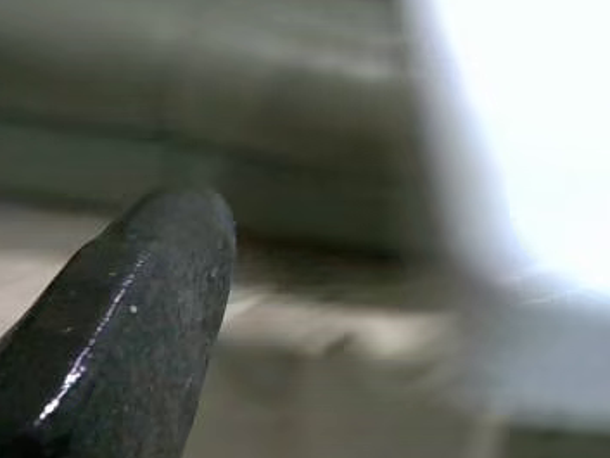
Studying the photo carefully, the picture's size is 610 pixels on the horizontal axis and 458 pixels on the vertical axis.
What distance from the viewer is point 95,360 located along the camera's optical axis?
0.213ft

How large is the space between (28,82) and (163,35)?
17.7 cm

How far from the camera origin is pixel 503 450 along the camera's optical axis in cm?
92.2

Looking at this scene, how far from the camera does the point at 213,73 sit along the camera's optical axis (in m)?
0.904

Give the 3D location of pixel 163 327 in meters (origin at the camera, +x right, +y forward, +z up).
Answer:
(-0.014, 0.076, -0.010)

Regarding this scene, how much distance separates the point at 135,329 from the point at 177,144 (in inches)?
36.85

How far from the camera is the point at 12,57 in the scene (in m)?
0.905

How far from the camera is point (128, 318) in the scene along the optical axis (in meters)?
0.069

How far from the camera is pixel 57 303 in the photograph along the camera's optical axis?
7.0 cm

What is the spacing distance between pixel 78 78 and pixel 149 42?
0.099m

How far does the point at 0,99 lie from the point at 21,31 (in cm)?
9.5

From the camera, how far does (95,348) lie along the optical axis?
0.065 meters

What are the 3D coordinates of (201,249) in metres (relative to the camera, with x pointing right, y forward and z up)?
(-0.012, 0.088, -0.002)

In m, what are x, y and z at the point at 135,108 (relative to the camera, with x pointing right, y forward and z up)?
(-0.215, 0.928, 0.157)

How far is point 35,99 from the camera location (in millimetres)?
934

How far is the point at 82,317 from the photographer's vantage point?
0.224ft

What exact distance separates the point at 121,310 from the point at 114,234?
0.016 meters
